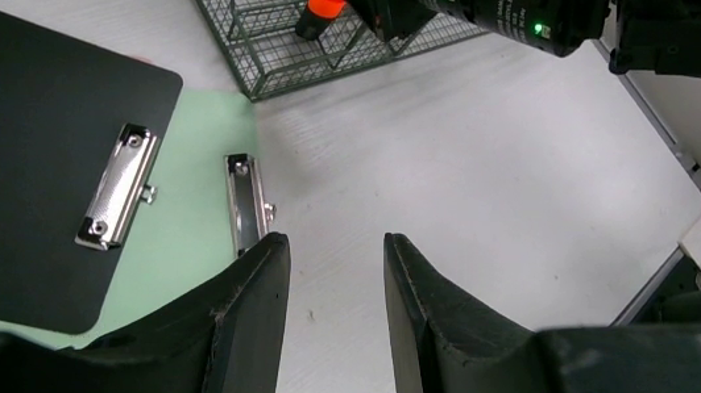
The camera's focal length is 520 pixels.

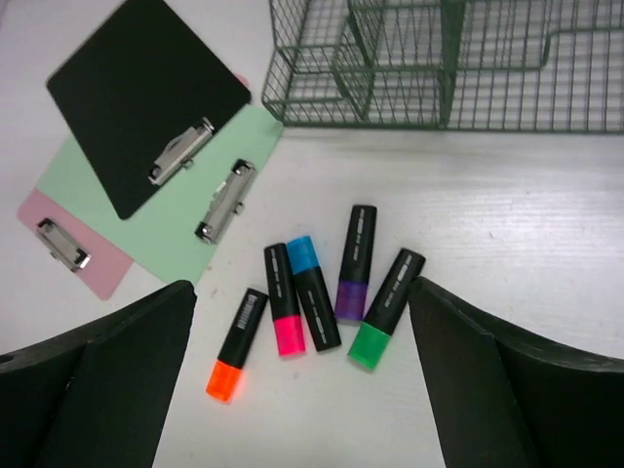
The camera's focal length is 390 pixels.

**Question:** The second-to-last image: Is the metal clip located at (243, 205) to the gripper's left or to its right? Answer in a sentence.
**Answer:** The answer is left.

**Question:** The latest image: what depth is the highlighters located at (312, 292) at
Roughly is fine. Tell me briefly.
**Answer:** Looks like 0.35 metres.

